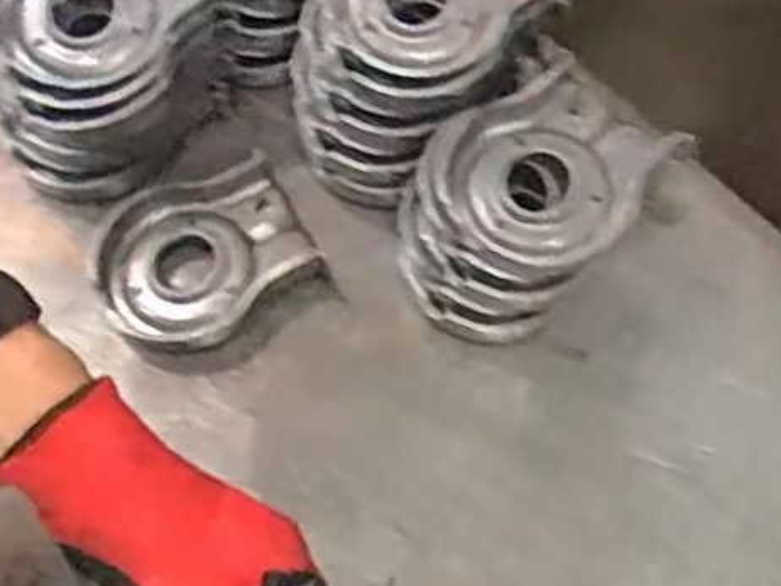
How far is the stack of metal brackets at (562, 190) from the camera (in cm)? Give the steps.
Endpoints: (603, 90), (428, 320)
Actual size ≈ 16.6 cm
Size in the image = √((603 − 428)² + (320 − 90)²) = 289 px
Focal length ≈ 990 px
Depth = focal length × actual size / size in the image = 990 × 16.6 / 289 = 56.9 cm
